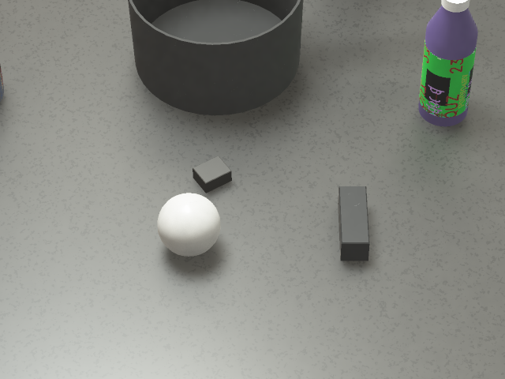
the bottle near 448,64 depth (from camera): 1.86 m
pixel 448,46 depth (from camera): 1.84 m
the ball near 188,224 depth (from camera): 1.77 m
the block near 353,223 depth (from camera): 1.80 m
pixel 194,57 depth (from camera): 1.88 m
